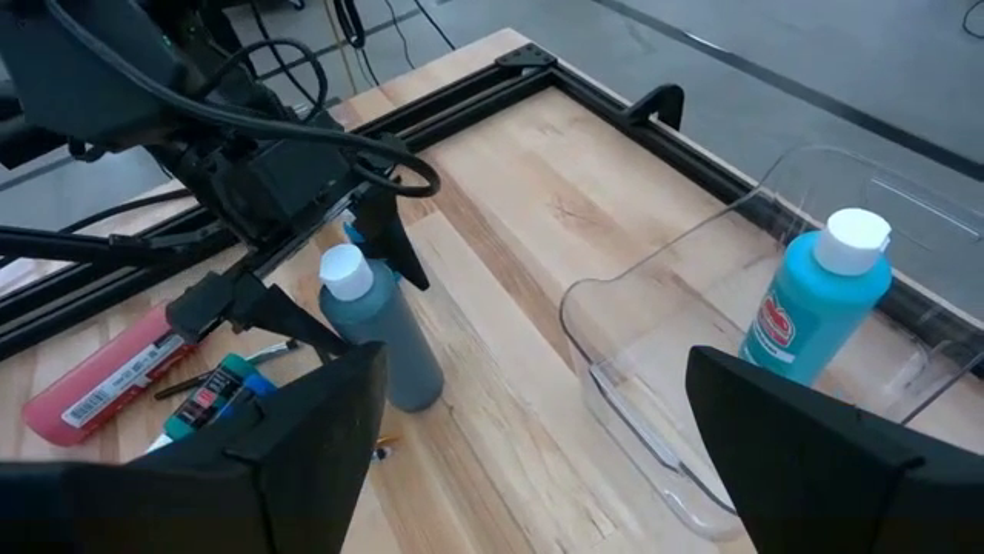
Query: Do I correct left or right to get aligned with the grey bottle at column 366, row 310?
Result: Left.
Query: Which way should the end effector shift to line up with the blue bottle at column 832, row 282, left or right?
Result: Right.
Query: Quick one: fingertip distance to the white cap at column 852, row 243, in cm?
Result: 21.2 centimetres.
